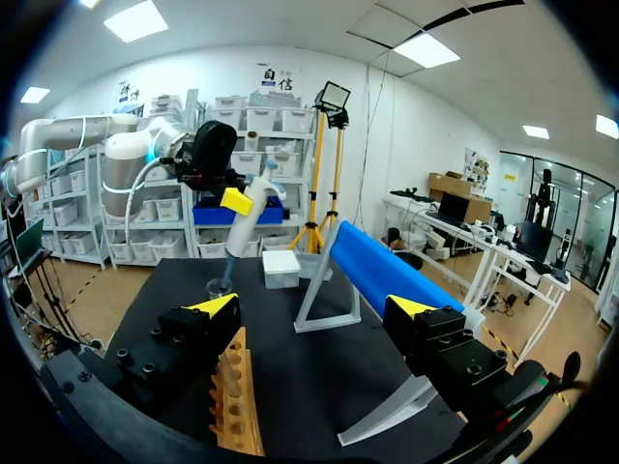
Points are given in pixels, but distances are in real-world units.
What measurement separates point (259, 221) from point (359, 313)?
1.501 meters

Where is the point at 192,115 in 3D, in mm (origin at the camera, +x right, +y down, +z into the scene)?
(-1069, -982, 1376)

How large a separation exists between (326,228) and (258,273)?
77.33 inches

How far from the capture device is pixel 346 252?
0.320 meters

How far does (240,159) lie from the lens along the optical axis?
5.125 ft

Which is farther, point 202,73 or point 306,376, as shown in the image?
point 202,73

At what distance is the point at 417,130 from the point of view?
260.7cm

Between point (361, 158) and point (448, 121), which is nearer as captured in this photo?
point (361, 158)

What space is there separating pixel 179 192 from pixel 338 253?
2.307m

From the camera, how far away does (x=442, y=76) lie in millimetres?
1828

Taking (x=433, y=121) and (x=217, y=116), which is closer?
(x=217, y=116)

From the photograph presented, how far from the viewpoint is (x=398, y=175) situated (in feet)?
9.025

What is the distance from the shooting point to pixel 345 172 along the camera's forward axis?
249.2cm

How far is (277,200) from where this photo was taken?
218.0 centimetres

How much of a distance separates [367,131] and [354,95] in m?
0.527

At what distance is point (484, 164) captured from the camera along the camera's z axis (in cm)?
330.4

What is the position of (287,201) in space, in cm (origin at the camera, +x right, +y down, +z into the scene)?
(-31.2, -30.0, 242.0)

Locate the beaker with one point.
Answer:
(220, 286)

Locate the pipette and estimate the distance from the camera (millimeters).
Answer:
(247, 217), 256 millimeters
